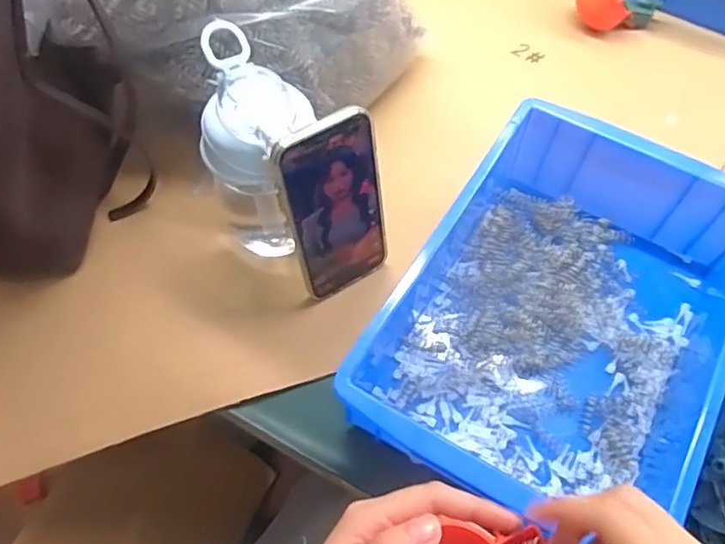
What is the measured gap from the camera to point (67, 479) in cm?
48.8

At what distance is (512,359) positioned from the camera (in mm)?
435

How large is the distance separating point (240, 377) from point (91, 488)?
0.20 meters

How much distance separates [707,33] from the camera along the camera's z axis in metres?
0.68

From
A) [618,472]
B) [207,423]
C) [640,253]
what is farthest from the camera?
[207,423]

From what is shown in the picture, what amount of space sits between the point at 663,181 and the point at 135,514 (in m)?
0.54

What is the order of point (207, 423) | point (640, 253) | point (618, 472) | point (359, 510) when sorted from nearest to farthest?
point (359, 510)
point (618, 472)
point (640, 253)
point (207, 423)

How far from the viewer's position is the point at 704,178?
0.44 meters

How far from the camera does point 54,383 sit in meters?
0.43

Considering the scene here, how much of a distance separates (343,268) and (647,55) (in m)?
0.45

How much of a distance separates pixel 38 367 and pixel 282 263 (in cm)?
20.0

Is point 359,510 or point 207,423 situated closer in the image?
point 359,510

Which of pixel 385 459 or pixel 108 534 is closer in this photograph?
pixel 385 459

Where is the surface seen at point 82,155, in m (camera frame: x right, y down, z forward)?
(-0.220, -0.091, 0.470)

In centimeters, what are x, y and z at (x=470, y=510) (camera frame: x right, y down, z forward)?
(5.2, 11.5, 27.7)

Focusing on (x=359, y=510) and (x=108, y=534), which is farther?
(x=108, y=534)

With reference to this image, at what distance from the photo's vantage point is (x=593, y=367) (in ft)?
1.43

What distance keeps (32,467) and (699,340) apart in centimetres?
49.8

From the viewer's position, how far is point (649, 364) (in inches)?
16.94

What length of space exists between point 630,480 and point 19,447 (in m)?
0.42

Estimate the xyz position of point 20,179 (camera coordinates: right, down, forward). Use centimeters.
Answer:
(-22.8, -6.1, 39.6)

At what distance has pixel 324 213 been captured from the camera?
1.368 ft

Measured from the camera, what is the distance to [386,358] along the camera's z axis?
43.8cm
